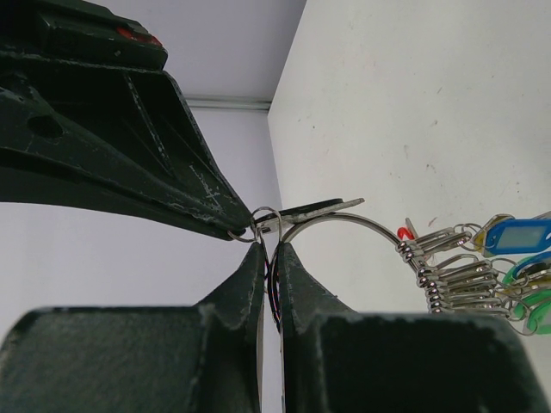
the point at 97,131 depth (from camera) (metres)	0.128
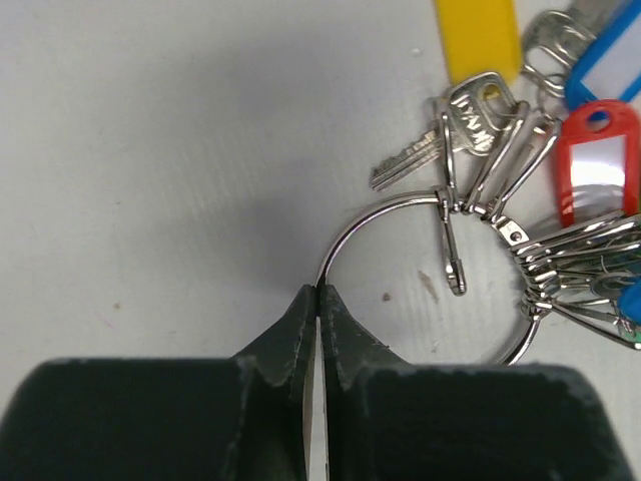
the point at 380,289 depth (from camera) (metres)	0.152
